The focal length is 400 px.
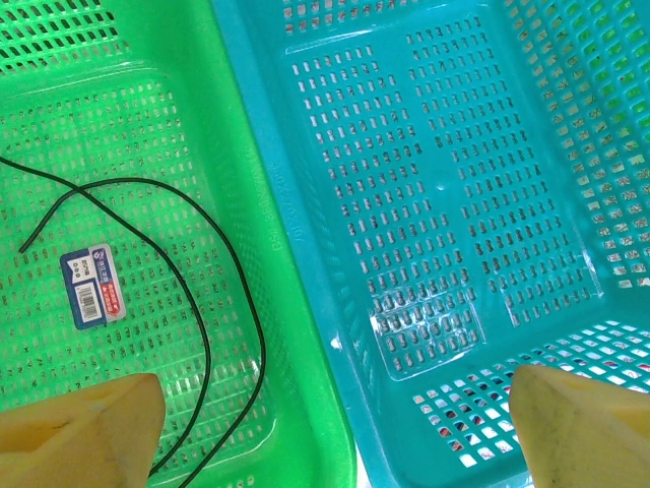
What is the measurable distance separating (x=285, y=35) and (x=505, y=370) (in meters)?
0.30

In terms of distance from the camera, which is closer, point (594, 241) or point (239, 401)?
point (239, 401)

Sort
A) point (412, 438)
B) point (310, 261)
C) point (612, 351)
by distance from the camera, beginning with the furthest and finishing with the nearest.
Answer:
point (612, 351)
point (412, 438)
point (310, 261)

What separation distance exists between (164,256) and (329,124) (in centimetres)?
15.8

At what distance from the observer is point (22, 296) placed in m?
0.27

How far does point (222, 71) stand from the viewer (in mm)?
207

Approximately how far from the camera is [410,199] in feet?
1.01

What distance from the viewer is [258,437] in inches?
10.85

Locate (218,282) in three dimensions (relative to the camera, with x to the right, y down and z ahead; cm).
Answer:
(-7.9, 2.7, 28.5)

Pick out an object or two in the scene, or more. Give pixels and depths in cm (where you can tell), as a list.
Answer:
- bare teal basket (437,203): 31.0 cm
- black cable (207,360)

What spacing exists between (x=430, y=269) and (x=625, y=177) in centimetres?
15.0

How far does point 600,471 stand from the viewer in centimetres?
6.3

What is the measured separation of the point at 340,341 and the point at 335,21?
0.25 m

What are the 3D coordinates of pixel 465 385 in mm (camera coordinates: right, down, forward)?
(95, 97, 272)

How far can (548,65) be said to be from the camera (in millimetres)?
304

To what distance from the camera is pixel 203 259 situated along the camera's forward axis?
0.29m

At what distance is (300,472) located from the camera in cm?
22.4

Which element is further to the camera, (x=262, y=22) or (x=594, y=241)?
(x=594, y=241)
